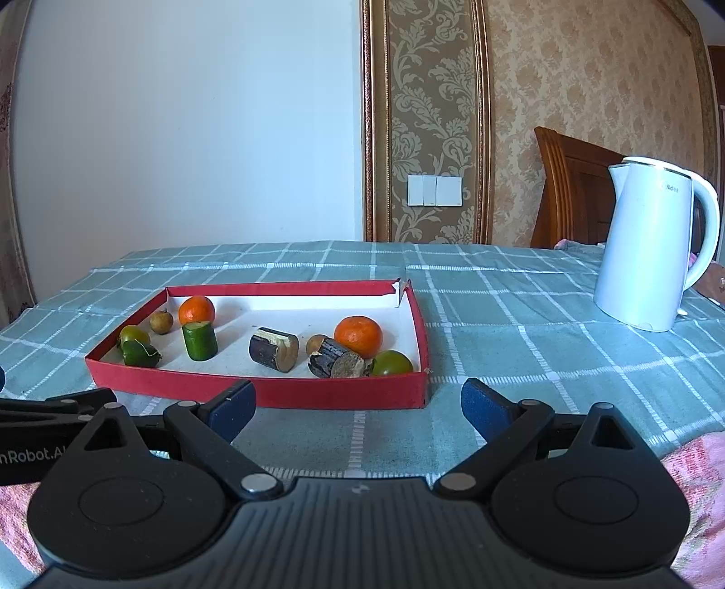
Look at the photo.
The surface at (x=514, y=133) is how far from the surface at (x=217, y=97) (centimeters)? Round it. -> 95
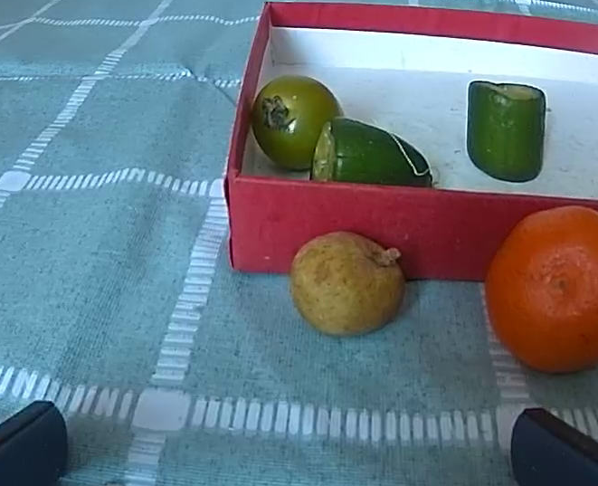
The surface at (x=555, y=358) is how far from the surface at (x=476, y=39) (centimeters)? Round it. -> 23
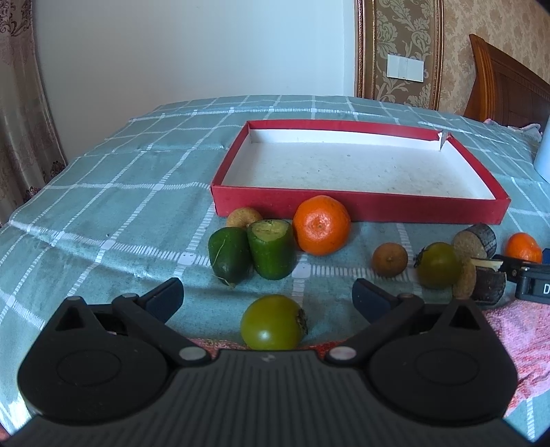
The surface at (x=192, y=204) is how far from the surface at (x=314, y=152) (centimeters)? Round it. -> 17
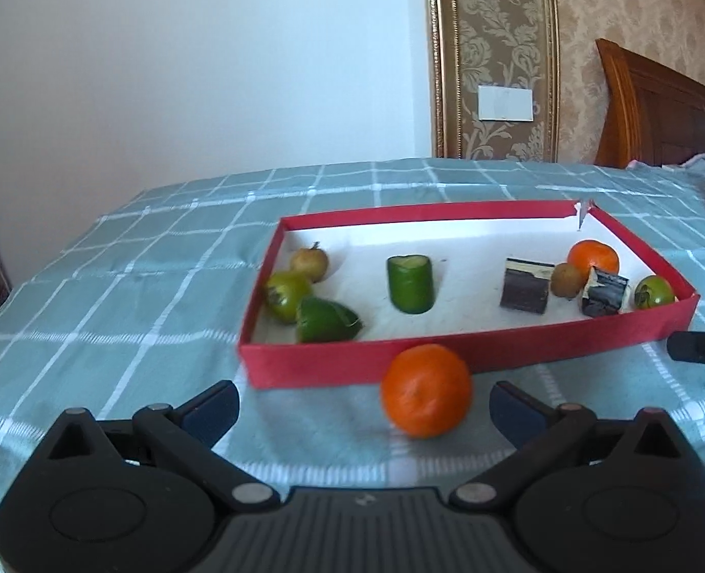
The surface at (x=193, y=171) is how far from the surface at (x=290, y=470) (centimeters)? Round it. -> 83
